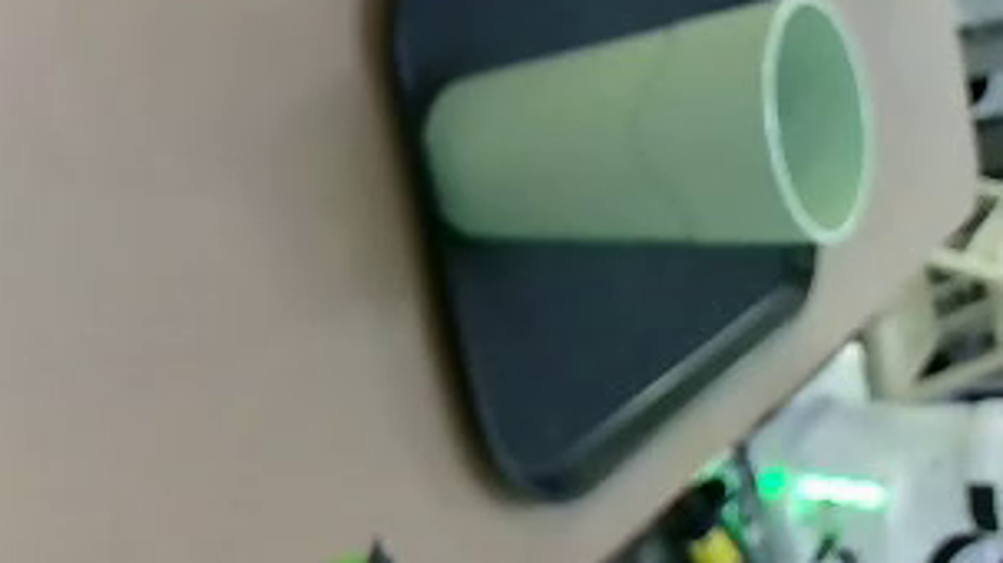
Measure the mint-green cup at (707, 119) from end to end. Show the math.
Real size ~ 17.1 cm
Edges: (428, 119), (868, 119)
Apparent size = 868 - 428 = 440 px
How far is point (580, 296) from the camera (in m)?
0.554
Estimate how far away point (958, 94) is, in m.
1.077
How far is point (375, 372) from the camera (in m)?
0.442
